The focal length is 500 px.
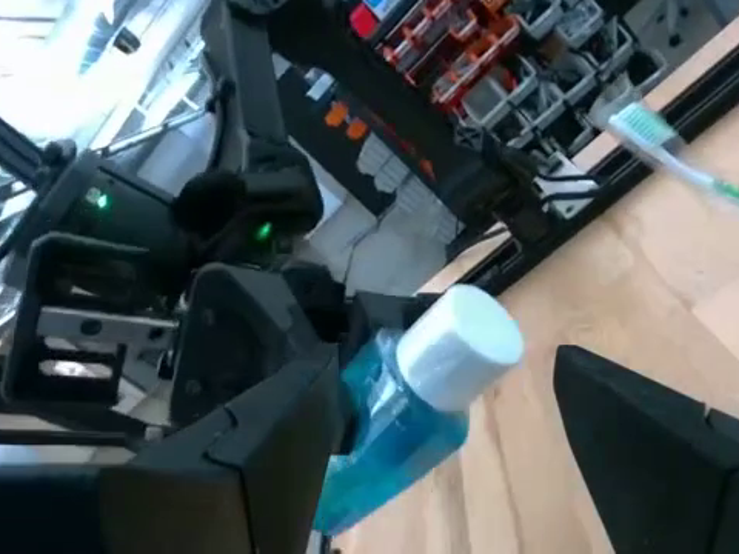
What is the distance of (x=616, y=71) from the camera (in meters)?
1.889

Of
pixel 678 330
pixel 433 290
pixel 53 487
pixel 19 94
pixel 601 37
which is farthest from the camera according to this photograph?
pixel 19 94

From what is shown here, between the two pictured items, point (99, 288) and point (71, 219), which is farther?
point (71, 219)

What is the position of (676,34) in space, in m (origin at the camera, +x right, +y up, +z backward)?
(1.589, 1.255, -2.465)

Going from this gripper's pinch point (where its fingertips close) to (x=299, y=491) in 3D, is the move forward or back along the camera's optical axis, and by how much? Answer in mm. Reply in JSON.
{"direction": "back", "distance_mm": 28}

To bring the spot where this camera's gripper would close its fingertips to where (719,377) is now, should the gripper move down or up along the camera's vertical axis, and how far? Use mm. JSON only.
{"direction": "down", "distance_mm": 46}

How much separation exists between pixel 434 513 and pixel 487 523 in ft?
0.212

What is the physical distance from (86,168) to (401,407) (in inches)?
7.92

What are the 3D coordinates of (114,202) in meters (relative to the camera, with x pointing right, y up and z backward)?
(-0.119, 0.035, -0.238)

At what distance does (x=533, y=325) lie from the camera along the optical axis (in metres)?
0.503

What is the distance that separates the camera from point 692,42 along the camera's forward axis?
7.514 feet

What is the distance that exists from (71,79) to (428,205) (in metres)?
3.201

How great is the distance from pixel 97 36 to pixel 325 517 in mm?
4910

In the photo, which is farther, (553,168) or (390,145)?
(390,145)

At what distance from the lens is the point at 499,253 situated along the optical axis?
62.5cm

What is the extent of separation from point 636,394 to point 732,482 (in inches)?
0.89

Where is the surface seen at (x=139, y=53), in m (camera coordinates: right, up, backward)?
(-1.948, 1.903, -4.320)

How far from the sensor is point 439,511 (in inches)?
16.72

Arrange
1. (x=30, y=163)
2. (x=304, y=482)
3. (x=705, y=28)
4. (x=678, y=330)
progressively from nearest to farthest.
(x=304, y=482) → (x=678, y=330) → (x=30, y=163) → (x=705, y=28)

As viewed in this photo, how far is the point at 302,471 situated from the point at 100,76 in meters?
4.943

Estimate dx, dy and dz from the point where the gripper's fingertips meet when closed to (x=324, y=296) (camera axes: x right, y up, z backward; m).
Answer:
(-0.036, 0.011, -0.108)

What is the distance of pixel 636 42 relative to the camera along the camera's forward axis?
188.1 centimetres

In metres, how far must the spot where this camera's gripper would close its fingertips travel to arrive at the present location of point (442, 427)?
0.015

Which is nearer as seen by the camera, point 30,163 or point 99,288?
point 99,288

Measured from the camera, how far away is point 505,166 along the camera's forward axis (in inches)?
21.37

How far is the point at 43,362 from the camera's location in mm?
168

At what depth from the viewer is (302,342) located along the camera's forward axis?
0.478 ft
